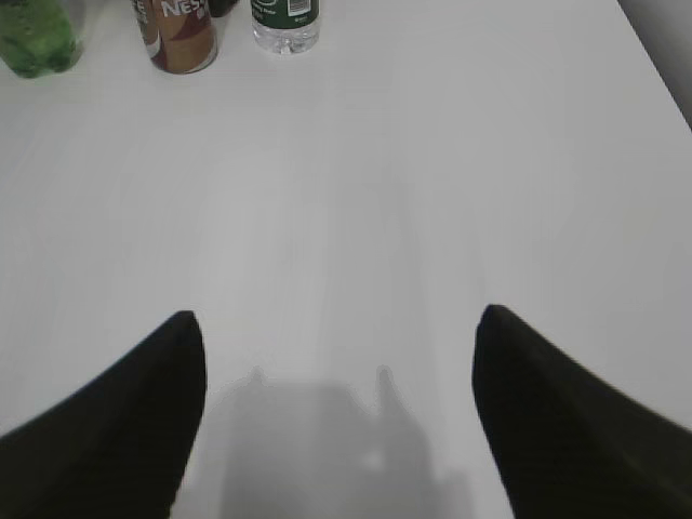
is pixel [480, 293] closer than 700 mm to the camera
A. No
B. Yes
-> B
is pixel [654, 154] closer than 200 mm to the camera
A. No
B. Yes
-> A
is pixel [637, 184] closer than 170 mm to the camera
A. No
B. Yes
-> A
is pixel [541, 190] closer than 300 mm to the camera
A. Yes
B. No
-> B
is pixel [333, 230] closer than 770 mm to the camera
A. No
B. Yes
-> B
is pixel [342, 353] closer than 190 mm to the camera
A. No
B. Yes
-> A
